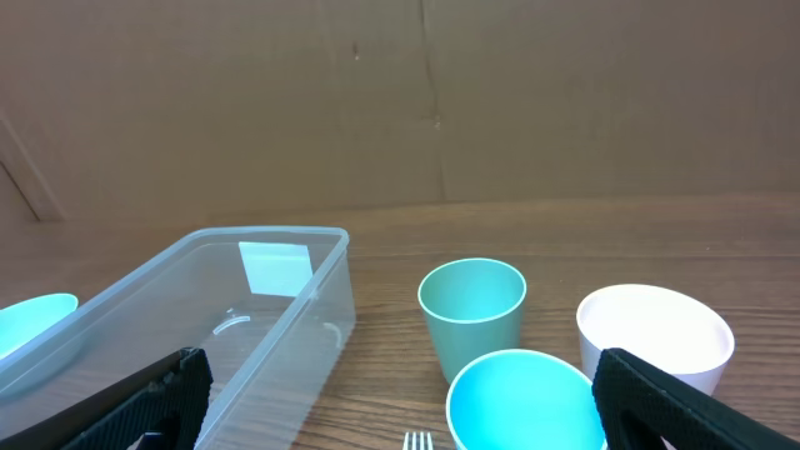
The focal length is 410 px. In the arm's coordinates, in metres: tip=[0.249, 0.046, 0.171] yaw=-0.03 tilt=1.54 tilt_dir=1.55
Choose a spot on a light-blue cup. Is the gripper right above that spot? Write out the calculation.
Light-blue cup: at (520, 400)
Where the gripper would land: below the picture
Gap right in the picture ~ 0.053 m
Gap up in the picture ~ 0.097 m
Picture right, in the arm's axes = (cos(yaw), sin(yaw)) = (cos(-0.03), sin(-0.03)) = (1.000, -0.030)
Picture up, in the arm's axes = (-sin(yaw), cos(yaw)) = (0.030, 1.000)
Move = gap right * picture right + gap up * picture up = 0.053 * (1.000, -0.030) + 0.097 * (0.030, 1.000) = (0.056, 0.095) m
New position = tip + move = (0.249, 0.046) + (0.056, 0.095) = (0.305, 0.141) m
Length of the move = sqrt(0.056**2 + 0.095**2) = 0.110 m
Lined up (within 0.02 m)? 0.110 >= 0.02, so no
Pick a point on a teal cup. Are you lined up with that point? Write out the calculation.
Teal cup: at (473, 289)
Where the gripper would land: below the picture
Gap right in the picture ~ 0.042 m
Gap up in the picture ~ 0.203 m
Picture right, in the arm's axes = (cos(yaw), sin(yaw)) = (cos(-0.03), sin(-0.03)) = (1.000, -0.030)
Picture up, in the arm's axes = (-sin(yaw), cos(yaw)) = (0.030, 1.000)
Move = gap right * picture right + gap up * picture up = 0.042 * (1.000, -0.030) + 0.203 * (0.030, 1.000) = (0.048, 0.202) m
New position = tip + move = (0.249, 0.046) + (0.048, 0.202) = (0.297, 0.248) m
Length of the move = sqrt(0.048**2 + 0.202**2) = 0.208 m
Lined up (within 0.02 m)? 0.208 >= 0.02, so no
